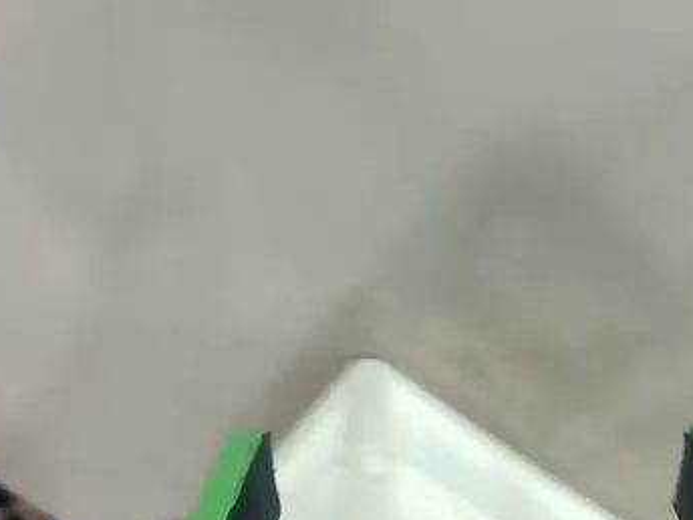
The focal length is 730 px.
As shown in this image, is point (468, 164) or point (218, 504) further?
point (468, 164)

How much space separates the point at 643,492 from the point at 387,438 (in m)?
0.207

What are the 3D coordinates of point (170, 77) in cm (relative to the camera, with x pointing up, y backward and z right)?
(8.9, -34.7, -8.8)

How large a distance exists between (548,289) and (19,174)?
0.959 feet

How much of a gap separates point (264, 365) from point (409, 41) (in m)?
0.192

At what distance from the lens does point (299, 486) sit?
1.191ft

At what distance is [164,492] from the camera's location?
1.454ft

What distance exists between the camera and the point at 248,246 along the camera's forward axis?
37.8 cm

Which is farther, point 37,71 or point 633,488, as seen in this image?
point 633,488

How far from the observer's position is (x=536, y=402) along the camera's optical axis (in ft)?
1.332

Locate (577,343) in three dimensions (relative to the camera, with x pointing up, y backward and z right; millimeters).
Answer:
(-47, -391, 127)

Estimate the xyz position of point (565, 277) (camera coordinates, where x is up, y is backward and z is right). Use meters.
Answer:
(-0.010, -0.376, 0.116)

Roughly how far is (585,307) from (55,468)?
1.132 feet

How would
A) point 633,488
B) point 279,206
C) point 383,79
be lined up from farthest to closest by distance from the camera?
point 633,488
point 279,206
point 383,79

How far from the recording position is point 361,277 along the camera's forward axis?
0.381m

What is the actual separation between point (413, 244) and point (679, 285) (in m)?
0.151

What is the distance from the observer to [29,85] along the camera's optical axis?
351 millimetres

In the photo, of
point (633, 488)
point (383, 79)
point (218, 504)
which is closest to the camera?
point (218, 504)

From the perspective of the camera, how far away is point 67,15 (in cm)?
33.7

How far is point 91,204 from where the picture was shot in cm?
37.3

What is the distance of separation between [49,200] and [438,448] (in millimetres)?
244

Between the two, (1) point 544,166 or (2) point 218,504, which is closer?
(2) point 218,504

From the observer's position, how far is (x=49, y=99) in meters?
0.353
